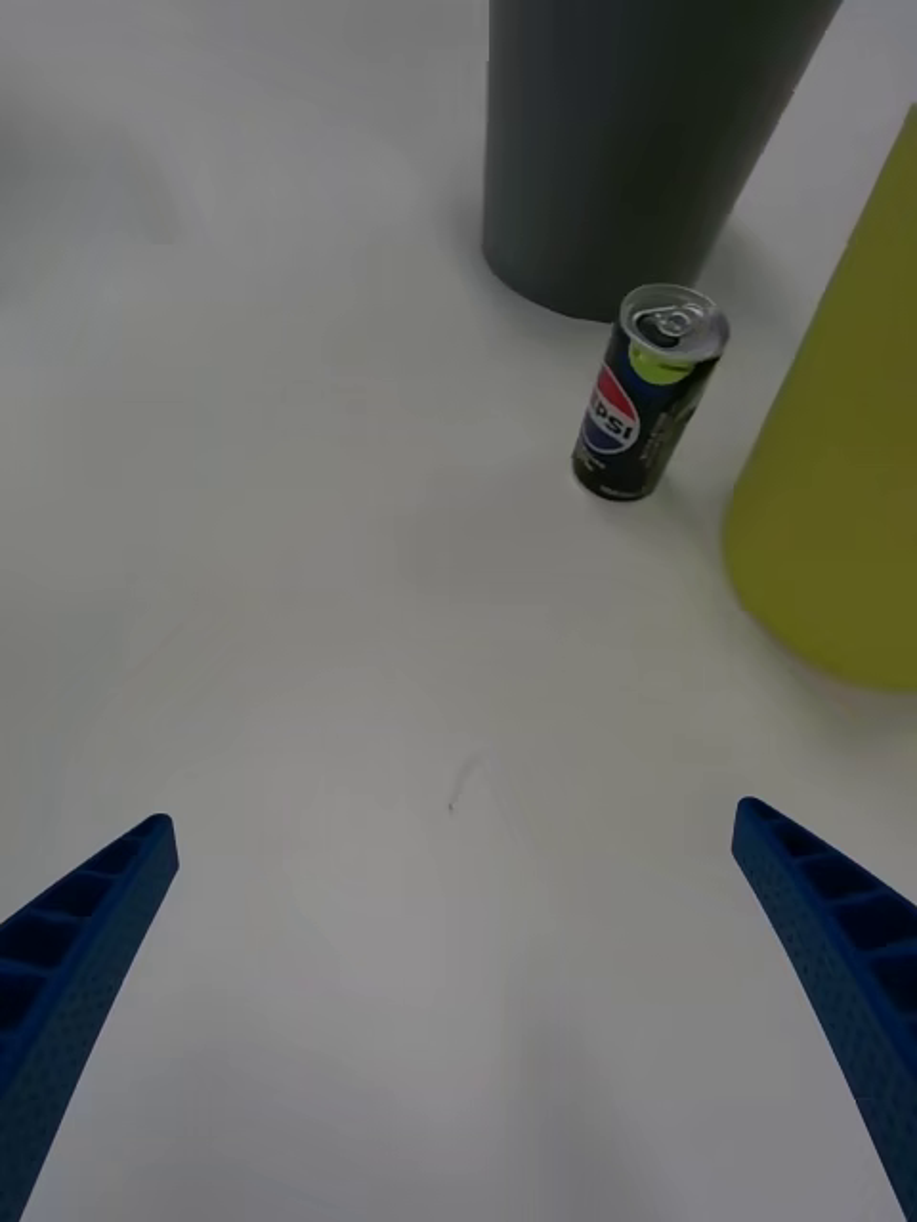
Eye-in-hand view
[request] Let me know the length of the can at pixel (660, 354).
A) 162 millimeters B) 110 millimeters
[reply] B) 110 millimeters
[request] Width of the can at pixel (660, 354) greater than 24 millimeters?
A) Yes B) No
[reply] A) Yes
